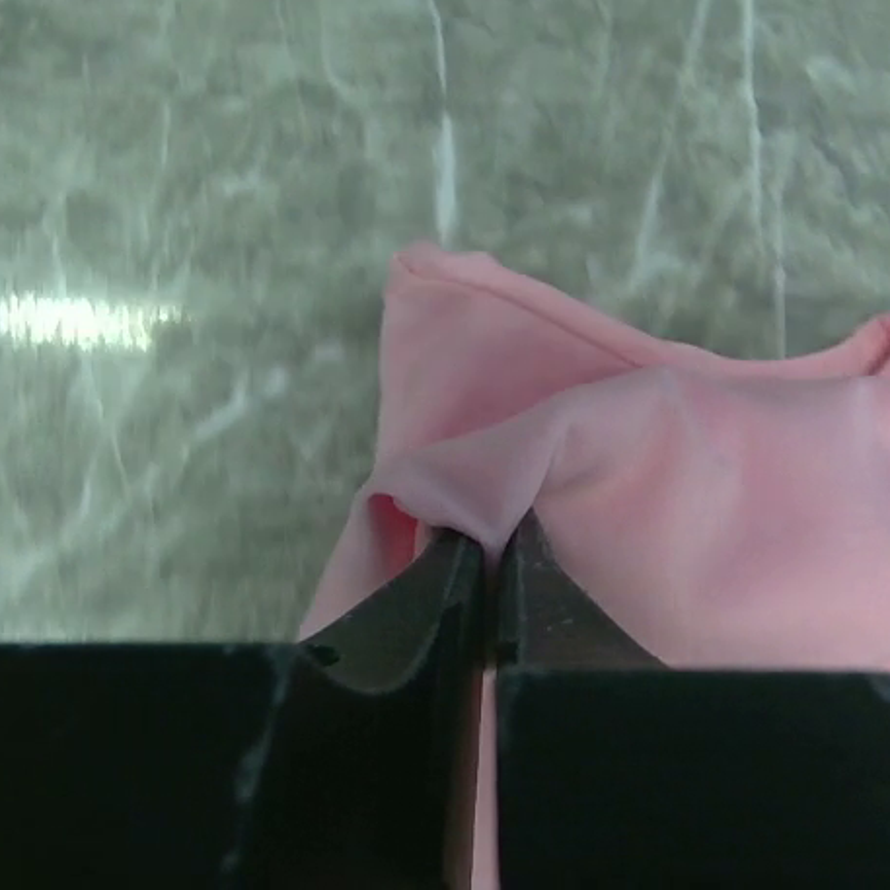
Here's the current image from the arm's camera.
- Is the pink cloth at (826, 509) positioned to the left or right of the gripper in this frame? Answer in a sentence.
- Aligning the TCP with the pink cloth at (826, 509) requires a shift to the right.
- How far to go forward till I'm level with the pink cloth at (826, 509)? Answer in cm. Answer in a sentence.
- The axial distance from the jaws to the pink cloth at (826, 509) is 1.3 centimetres.
